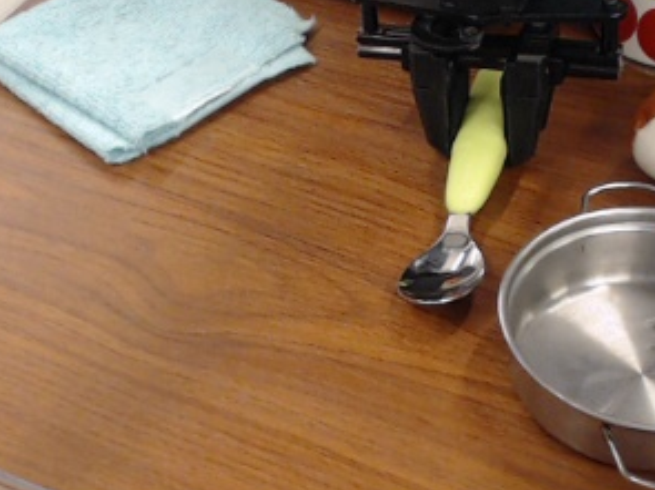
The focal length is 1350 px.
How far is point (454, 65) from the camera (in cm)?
51.5
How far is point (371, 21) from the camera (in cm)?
51.1
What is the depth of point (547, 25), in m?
0.494
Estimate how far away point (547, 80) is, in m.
0.493
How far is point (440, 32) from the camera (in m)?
0.504
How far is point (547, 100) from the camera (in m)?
0.500
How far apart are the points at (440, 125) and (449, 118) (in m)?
0.005
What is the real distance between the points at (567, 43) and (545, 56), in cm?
1.5
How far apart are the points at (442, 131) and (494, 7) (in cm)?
6.1
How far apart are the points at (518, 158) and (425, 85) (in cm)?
4.7
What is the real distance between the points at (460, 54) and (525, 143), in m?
0.042
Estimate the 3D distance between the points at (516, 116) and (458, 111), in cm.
3.2
